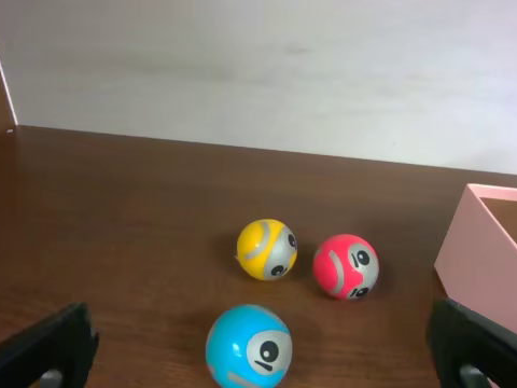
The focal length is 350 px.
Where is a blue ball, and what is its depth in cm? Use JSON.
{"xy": [248, 340], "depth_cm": 22.1}
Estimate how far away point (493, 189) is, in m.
0.322
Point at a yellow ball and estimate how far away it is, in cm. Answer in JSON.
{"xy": [267, 243], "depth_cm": 32.1}
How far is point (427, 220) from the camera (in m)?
0.463
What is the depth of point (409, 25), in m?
0.528
